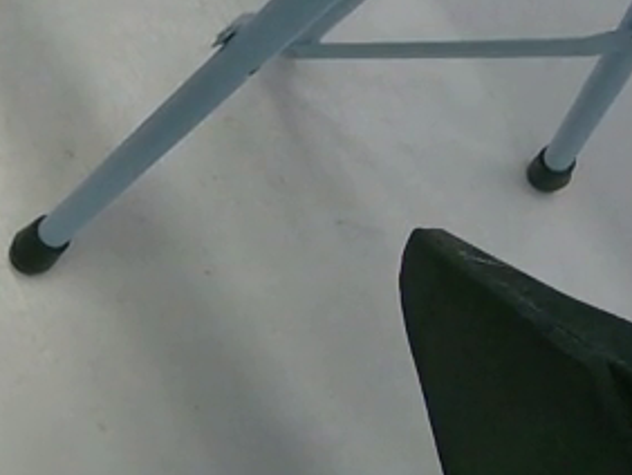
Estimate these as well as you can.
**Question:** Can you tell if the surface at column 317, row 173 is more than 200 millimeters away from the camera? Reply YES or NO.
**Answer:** YES

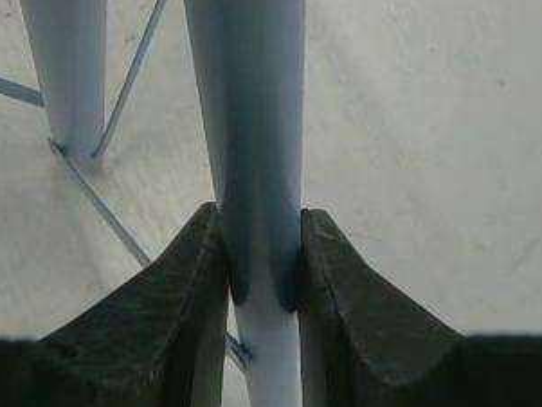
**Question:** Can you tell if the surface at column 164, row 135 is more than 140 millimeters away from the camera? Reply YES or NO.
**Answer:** YES

